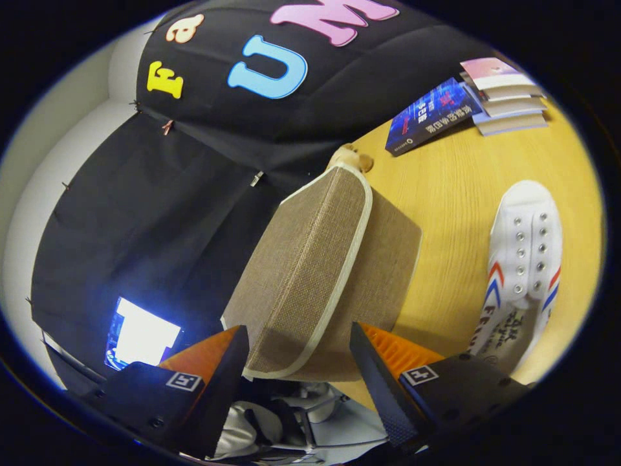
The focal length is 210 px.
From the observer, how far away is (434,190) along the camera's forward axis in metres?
0.312

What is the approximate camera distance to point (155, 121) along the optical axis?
927 millimetres

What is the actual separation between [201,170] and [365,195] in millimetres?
1116

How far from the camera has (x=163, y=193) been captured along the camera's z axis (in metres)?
0.941

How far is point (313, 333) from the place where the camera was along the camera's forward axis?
175 millimetres

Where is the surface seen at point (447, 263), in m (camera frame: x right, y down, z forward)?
(0.175, 0.042, 0.227)

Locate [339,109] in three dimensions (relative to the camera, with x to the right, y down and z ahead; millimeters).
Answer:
(119, -542, 680)

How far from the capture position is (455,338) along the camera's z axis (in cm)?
15.8

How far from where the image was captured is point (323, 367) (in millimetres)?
180

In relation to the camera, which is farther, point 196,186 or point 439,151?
point 196,186

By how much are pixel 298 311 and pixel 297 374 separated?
0.083 meters

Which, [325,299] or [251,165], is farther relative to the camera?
[251,165]

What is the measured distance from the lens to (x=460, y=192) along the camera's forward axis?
0.853 feet

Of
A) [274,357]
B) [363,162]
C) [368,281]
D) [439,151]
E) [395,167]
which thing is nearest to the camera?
[274,357]

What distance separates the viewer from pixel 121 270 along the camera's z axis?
767 millimetres

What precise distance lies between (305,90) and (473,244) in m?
0.789

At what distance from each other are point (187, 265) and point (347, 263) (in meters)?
1.006

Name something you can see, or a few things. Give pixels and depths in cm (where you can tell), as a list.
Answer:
- blue book (430,116): 30.9 cm
- storage box (299,272): 18.0 cm
- lit screen (141,336): 56.1 cm
- wooden table (449,188): 28.4 cm
- white canvas shoe (523,259)
